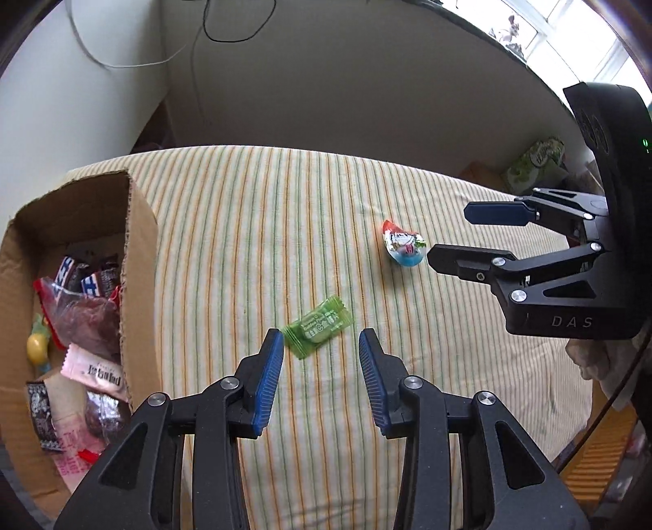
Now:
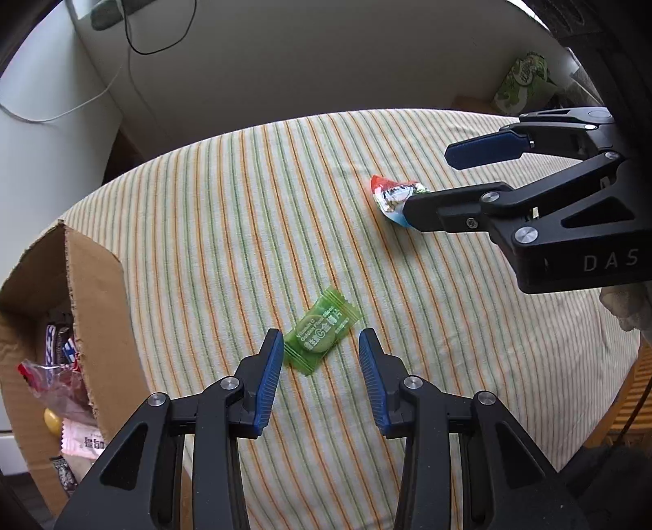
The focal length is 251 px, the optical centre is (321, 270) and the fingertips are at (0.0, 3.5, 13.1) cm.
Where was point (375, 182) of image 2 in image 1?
[387, 225]
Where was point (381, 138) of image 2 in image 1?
[399, 191]
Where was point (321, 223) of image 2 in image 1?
[338, 245]
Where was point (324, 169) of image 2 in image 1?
[350, 204]
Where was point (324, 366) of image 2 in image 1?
[315, 355]
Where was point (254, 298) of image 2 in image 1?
[273, 288]
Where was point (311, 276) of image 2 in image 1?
[321, 283]
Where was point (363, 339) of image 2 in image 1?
[362, 337]
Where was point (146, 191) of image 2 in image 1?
[196, 171]
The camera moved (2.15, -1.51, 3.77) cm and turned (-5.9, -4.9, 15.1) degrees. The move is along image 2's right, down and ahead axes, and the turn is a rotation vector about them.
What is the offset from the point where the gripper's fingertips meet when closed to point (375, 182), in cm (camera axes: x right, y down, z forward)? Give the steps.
Same point in image 1: (387, 225)
Lens distortion: too large to triangulate
Depth by eye: about 15.2 cm
Right of the camera: about 3.5 cm
Down from the camera: about -5.7 cm
From the fingertips = (right, down, depth) - fingertips = (3.5, -5.7, 15.2) - (0.0, 3.5, 13.1) = (3.5, -9.2, 2.1) cm
If I closed now, would that point be between the fingertips? no
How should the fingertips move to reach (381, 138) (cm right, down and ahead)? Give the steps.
Same point in image 1: (399, 191)
Lens distortion: too large to triangulate
Depth by eye: about 18.0 cm
Right of the camera: about 4.9 cm
Down from the camera: about -10.8 cm
From the fingertips = (right, down, depth) - fingertips = (4.9, -10.8, 18.0) - (0.0, 3.5, 13.1) = (4.9, -14.3, 4.9) cm
If I closed now, would that point be between the fingertips? no
